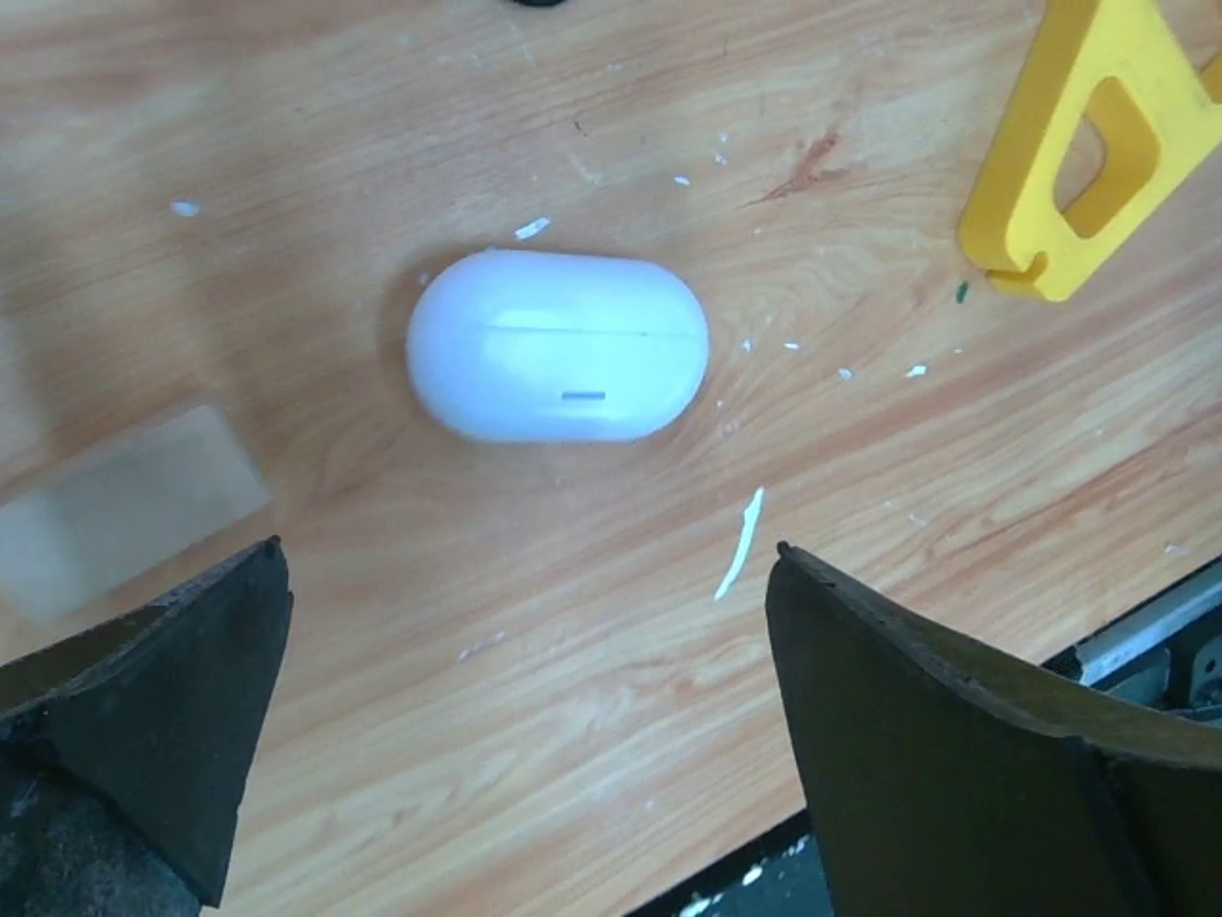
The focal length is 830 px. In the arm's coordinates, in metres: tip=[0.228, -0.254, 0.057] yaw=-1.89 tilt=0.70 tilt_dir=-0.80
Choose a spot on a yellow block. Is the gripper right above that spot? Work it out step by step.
Yellow block: pixel (1108, 67)
Where the gripper would land: (453, 487)
Offset right in the image ≈ 0.168 m
Offset up in the image ≈ 0.100 m
Image right, in the arm's axes = (cos(yaw), sin(yaw)) = (cos(-1.89), sin(-1.89)) = (-0.314, -0.949)
Image up, in the arm's axes = (-sin(yaw), cos(yaw)) = (0.949, -0.314)
Move = offset right × image right + offset up × image up = 0.168 × (-0.314, -0.949) + 0.100 × (0.949, -0.314) = (0.042, -0.191) m
New position = tip + move = (0.228, -0.254) + (0.042, -0.191) = (0.270, -0.445) m
Distance to move = √(0.042² + (-0.191)²) = 0.196 m
Lined up (within 0.02 m)? 0.196 ≥ 0.02, so no
